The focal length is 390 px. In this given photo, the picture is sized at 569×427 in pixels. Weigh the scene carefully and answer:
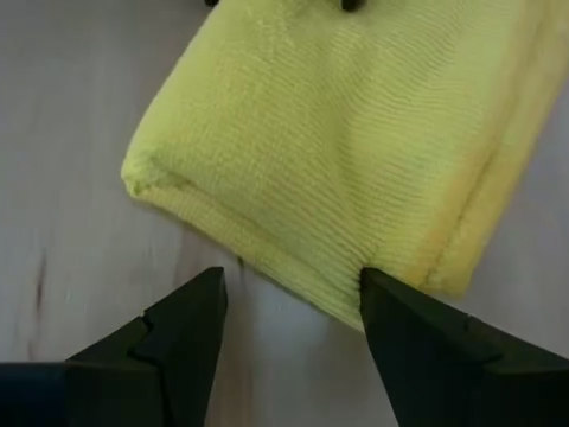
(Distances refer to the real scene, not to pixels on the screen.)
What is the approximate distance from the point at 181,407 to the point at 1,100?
0.097m

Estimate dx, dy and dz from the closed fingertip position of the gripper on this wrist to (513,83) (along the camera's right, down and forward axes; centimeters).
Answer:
(6.2, -5.6, 0.2)

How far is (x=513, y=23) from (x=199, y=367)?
0.124 metres

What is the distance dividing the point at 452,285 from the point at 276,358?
5.0cm

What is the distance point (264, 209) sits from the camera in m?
0.094

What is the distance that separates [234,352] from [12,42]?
11.0 centimetres

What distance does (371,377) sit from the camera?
10.3cm

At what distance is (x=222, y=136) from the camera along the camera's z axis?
0.298 feet

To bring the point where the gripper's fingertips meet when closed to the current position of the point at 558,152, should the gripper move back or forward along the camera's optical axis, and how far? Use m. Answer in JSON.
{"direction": "forward", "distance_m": 0.024}

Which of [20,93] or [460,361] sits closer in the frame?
[460,361]

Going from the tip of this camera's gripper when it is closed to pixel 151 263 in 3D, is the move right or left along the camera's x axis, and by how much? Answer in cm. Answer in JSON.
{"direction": "left", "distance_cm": 3.7}

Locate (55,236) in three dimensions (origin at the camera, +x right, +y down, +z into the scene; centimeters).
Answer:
(-6.0, 0.6, 9.6)

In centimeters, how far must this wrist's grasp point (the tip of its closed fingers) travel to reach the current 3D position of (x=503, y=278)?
6.2

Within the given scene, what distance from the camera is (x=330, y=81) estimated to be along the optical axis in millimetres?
105

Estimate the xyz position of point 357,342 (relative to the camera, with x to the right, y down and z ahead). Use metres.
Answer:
(0.019, 0.034, 0.104)

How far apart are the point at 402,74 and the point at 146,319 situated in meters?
0.093

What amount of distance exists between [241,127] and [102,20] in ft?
0.209

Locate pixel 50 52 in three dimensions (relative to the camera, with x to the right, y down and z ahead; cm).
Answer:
(-6.9, -4.8, 10.9)

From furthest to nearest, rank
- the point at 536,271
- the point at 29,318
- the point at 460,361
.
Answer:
the point at 536,271, the point at 29,318, the point at 460,361

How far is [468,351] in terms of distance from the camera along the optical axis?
6.3cm

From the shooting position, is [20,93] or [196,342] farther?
[20,93]

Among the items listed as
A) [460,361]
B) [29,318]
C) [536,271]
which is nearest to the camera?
[460,361]

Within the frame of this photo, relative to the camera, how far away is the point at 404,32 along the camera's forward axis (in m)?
0.113

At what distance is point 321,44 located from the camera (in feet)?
0.348

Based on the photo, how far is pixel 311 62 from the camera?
103mm

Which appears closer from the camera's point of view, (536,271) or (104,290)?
(104,290)

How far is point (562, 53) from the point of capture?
12.1 centimetres
